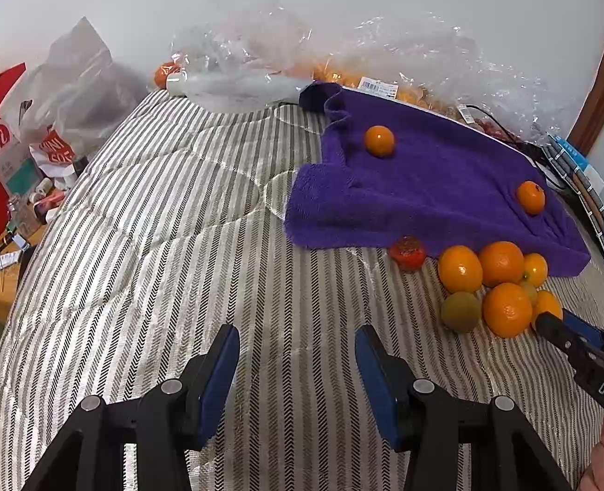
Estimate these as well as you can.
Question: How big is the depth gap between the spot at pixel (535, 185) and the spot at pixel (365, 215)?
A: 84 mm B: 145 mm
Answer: A

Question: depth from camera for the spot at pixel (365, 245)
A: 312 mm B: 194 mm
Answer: B

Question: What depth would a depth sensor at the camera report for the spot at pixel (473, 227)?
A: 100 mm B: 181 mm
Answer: B

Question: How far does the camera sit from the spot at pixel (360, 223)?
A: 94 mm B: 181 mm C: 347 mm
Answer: B

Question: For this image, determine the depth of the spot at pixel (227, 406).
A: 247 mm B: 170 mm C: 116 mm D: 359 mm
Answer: C

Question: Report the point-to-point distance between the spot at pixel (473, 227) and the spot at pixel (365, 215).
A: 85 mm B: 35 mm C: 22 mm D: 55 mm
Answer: A

